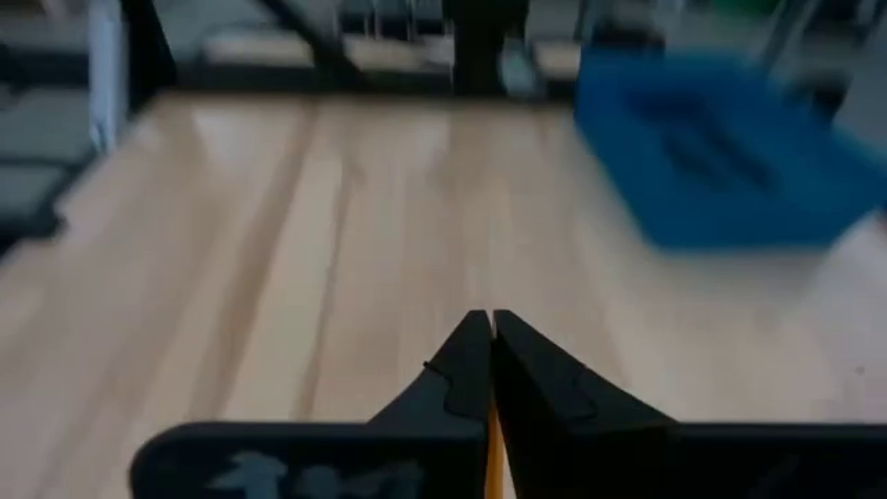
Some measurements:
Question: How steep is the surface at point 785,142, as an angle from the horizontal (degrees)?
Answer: 79

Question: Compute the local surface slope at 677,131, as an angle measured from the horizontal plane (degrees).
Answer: 1

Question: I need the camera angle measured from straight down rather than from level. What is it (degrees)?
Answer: 46

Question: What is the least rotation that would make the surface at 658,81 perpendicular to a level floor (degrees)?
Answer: 5

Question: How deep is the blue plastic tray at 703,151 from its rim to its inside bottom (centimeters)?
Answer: 6

